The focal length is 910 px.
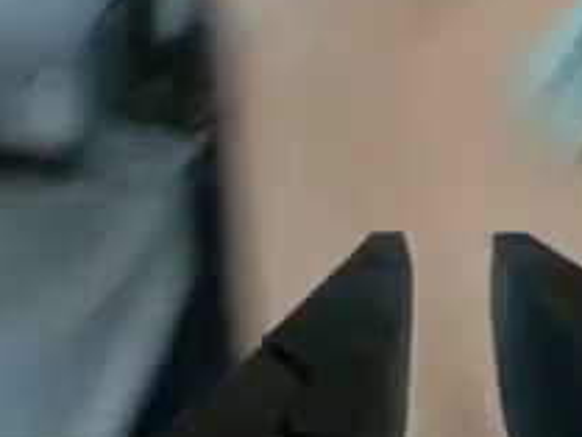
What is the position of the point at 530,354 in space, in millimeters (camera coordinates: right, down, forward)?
(23, 13, 88)

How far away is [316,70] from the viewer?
322 mm

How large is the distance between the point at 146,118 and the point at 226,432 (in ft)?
0.956

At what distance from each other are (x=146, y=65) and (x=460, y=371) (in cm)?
18.0

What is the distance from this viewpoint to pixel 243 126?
1.150 ft

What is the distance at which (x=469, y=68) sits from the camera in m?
0.265

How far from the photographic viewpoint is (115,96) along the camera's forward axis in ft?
1.129

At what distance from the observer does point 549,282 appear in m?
0.090

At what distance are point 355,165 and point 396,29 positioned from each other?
0.047 metres

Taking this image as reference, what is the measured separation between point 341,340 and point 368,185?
21.6 centimetres

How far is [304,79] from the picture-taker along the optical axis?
325 mm

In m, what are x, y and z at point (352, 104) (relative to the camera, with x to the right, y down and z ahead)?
(0.021, -0.039, 0.304)

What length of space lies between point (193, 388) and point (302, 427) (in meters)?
0.290

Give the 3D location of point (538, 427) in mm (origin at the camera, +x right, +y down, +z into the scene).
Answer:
(24, 20, 87)

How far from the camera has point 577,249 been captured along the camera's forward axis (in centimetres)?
22.7

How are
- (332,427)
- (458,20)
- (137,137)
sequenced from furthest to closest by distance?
(137,137), (458,20), (332,427)

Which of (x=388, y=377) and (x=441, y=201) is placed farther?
(x=441, y=201)

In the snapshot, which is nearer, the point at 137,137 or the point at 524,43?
the point at 524,43

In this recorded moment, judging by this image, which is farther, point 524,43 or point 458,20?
point 458,20

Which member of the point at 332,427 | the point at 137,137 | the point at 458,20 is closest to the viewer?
the point at 332,427

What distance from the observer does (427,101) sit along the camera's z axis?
0.275 m

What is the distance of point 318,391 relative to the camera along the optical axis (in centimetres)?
6.9

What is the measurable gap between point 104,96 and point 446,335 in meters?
0.163
